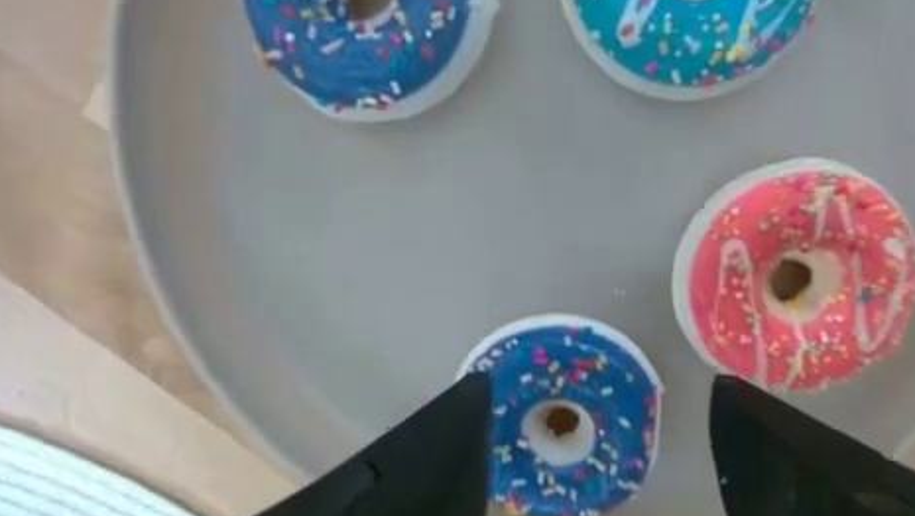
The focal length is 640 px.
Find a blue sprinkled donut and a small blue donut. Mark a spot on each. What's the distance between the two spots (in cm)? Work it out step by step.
Blue sprinkled donut: at (575, 381), depth ≈ 13.9 cm
Small blue donut: at (679, 42), depth ≈ 11.7 cm
Gap across the image ≈ 6.7 cm
Depth gap = 13.9 − 11.7 = 2.2 cm
Straight-line distance = √(gap across the image² + depth gap²) = √(6.7² + 2.2²) = 7.1 cm
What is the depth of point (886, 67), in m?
0.130
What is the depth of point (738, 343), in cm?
13.2
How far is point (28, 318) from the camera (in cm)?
16.2
